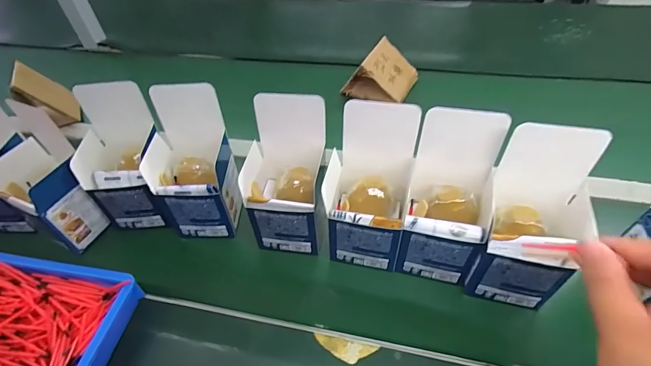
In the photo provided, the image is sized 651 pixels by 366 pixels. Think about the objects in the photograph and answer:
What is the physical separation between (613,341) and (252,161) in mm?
352

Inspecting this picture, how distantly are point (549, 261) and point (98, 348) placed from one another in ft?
1.47

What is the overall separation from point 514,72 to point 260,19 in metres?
0.59

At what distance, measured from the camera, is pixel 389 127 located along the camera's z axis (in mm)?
401

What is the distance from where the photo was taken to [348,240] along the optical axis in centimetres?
42.5

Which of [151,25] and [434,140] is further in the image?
[151,25]

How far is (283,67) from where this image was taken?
79.4 centimetres

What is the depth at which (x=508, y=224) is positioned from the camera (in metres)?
0.39

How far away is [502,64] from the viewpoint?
2.679ft

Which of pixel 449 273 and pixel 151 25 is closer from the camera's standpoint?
pixel 449 273

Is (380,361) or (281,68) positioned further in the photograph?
(281,68)

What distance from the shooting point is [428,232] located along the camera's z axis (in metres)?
0.38

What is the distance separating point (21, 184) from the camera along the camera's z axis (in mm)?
459

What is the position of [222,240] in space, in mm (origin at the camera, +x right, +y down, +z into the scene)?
(-147, 83, 510)

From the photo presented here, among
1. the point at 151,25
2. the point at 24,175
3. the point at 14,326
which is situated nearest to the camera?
the point at 14,326

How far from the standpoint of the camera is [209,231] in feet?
1.61

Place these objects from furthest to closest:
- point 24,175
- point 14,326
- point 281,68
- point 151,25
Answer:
1. point 151,25
2. point 281,68
3. point 24,175
4. point 14,326

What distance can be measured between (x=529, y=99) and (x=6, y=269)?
3.174 feet

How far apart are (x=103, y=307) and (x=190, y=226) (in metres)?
0.14

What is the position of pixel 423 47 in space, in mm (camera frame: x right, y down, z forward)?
(214, -298, 832)

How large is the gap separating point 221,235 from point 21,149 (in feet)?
0.93

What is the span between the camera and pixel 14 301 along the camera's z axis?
387mm

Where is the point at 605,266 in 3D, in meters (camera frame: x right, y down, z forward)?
(0.179, 0.054, 0.242)
